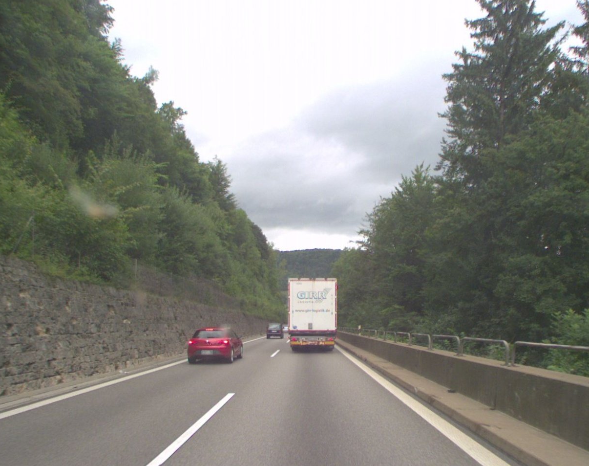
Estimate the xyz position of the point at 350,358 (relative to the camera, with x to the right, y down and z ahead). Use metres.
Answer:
(2.47, 5.44, 20.09)

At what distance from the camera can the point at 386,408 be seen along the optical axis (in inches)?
319

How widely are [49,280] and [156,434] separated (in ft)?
27.2

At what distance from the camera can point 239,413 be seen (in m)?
7.84

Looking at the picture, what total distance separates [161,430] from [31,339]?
20.8 ft

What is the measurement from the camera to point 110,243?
1704 centimetres

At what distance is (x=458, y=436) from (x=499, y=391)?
1618 millimetres

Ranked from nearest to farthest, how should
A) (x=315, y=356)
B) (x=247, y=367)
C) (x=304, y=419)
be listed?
(x=304, y=419)
(x=247, y=367)
(x=315, y=356)

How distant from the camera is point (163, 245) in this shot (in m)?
28.5

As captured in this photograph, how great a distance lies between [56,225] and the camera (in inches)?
565

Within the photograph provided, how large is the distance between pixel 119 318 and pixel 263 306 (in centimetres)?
6148

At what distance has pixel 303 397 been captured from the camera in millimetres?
9446

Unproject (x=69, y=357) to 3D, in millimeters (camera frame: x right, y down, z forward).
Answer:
(-6005, 3300, 12362)

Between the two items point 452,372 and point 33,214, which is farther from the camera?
point 33,214

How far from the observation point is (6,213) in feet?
41.6

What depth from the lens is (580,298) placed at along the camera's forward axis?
765 inches

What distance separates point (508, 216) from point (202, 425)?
19.9m

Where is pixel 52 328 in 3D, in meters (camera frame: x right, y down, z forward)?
(-6.25, 2.47, 12.11)

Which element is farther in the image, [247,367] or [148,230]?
[148,230]

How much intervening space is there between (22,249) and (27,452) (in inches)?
330

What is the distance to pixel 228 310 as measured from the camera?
40.7m

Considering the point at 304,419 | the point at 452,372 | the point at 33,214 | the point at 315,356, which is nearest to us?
the point at 304,419

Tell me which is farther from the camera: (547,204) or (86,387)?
(547,204)
